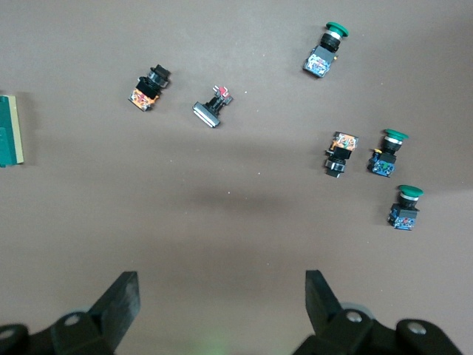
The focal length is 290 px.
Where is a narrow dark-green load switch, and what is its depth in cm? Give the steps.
Position in the image: (10, 138)
Endpoints: (11, 96), (11, 165)
Size in the image = 165 - 96 = 69 px
Physical size ~ 12.1 cm
Distance from the camera = focal length * physical size / size in the image = 290 * 12.1 / 69 = 50.9 cm
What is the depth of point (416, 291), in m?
0.590
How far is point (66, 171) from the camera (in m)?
0.539
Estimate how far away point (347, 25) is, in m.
0.457
